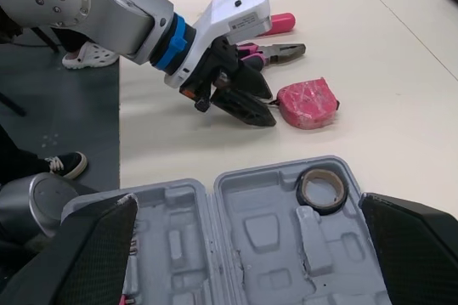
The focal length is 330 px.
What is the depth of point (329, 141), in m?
0.339
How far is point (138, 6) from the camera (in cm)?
26.5
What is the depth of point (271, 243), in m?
0.264
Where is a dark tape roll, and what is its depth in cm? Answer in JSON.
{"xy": [313, 173], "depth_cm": 29.4}
